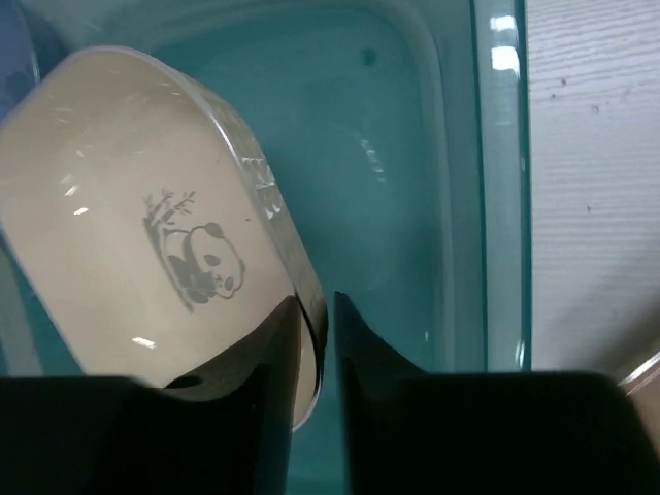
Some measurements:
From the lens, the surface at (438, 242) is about 8.4 in away.
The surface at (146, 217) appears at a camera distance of 6.5 in.
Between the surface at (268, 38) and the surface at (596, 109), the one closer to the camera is the surface at (596, 109).
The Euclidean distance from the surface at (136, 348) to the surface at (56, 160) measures 3.3 in.
